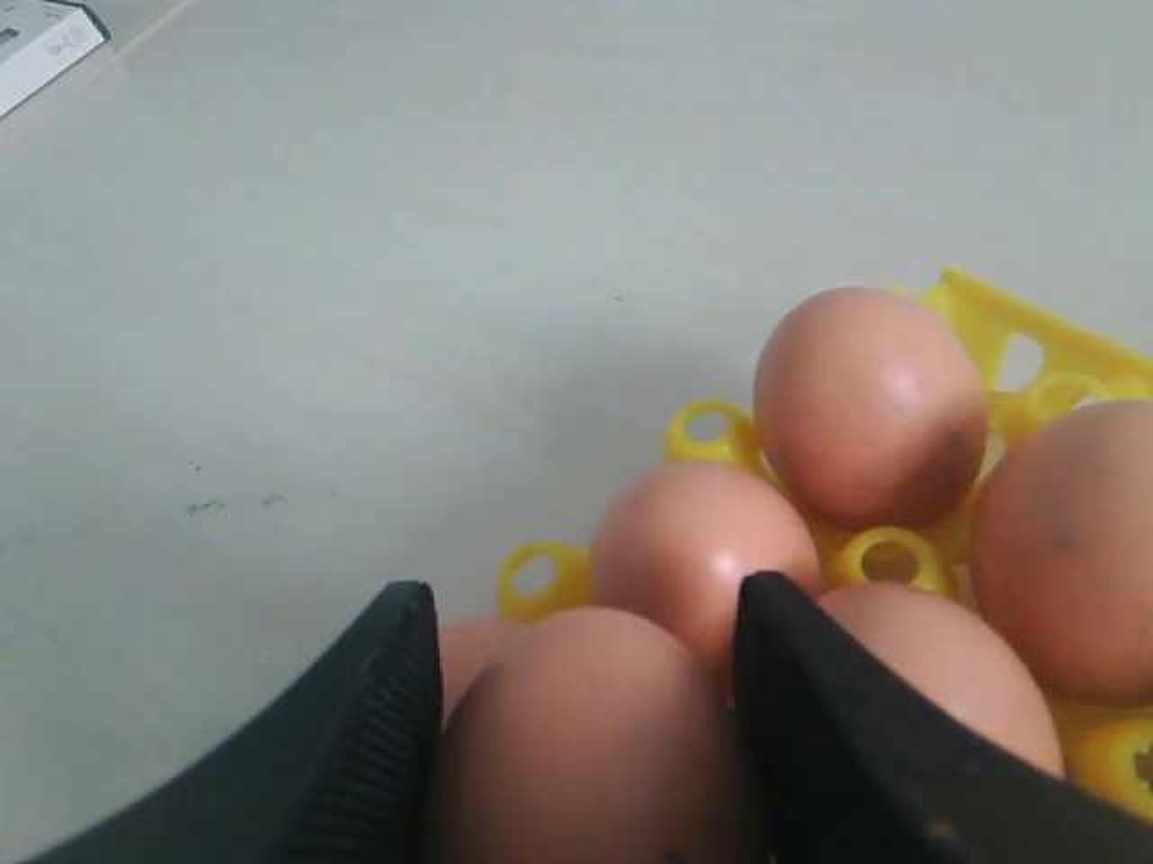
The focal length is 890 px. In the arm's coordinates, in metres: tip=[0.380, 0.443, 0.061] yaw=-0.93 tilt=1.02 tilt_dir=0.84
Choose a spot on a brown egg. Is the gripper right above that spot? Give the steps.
Brown egg: pixel (588, 740)
Going straight down, the gripper lands at: (586, 645)
Gap right in the image: about 0.006 m
Gap up in the image: about -0.018 m
Image right, in the arm's axes = (cos(yaw), sin(yaw)) = (cos(-0.93), sin(-0.93)) = (0.598, -0.802)
Image up, in the arm's axes = (-sin(yaw), cos(yaw)) = (0.802, 0.598)
Move = gap right * image right + gap up * image up = 0.006 * (0.598, -0.802) + (-0.018) * (0.802, 0.598) = (-0.011, -0.016) m
New position = tip + move = (0.380, 0.443) + (-0.011, -0.016) = (0.369, 0.427) m
Distance to move = sqrt((-0.011)^2 + (-0.016)^2) = 0.019 m
Lined up (within 0.02 m)? 0.019 < 0.02, so yes
